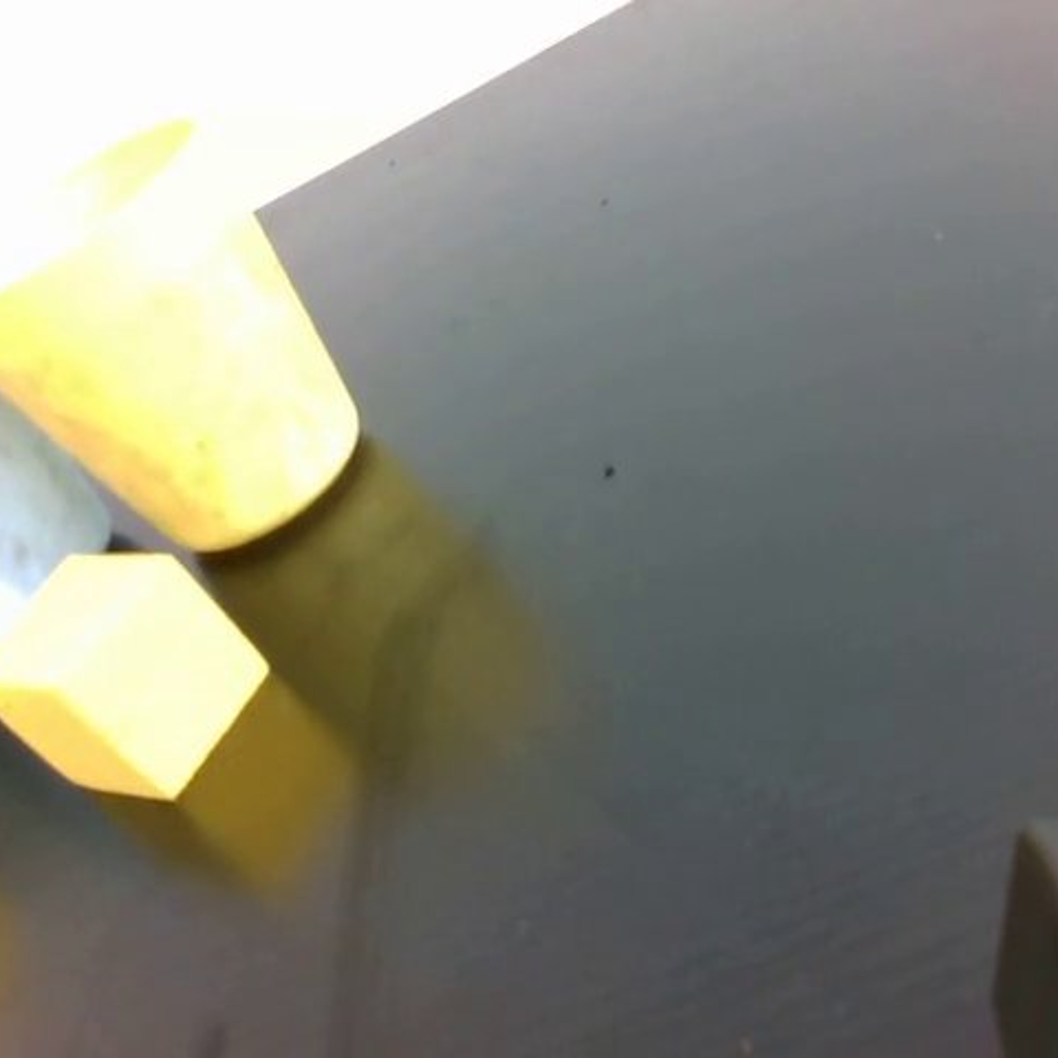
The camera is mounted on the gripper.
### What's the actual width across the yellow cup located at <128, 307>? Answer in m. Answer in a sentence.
The estimated width of the yellow cup located at <128, 307> is 0.058 metres.

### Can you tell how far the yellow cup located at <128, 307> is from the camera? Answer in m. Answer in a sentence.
The scene depth at the yellow cup located at <128, 307> is 0.247 metres.

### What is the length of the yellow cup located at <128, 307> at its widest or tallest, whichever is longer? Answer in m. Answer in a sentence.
The longest visible dimension of the yellow cup located at <128, 307> is 0.093 metres.

